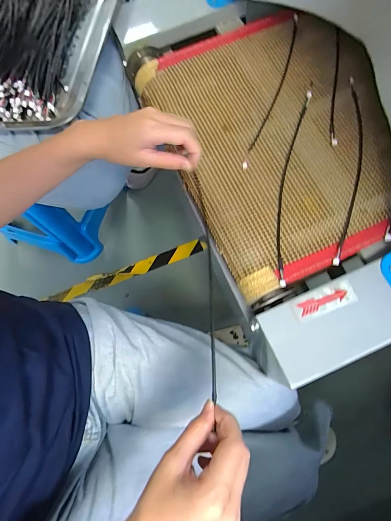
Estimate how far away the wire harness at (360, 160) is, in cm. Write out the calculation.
Edges: (352, 78), (335, 266)
True span: about 24.6 cm
Span in the image = sqrt((352 - 335)^2 + (266 - 78)^2) = 189 px
Focal length: about 300 px
Depth = focal length * true span / span in the image = 300 * 24.6 / 189 = 39.0 cm
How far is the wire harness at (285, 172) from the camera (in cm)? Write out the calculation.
Edges: (308, 89), (280, 287)
True span: about 25.9 cm
Span in the image = sqrt((308 - 280)^2 + (287 - 89)^2) = 200 px
Depth = focal length * true span / span in the image = 300 * 25.9 / 200 = 38.9 cm
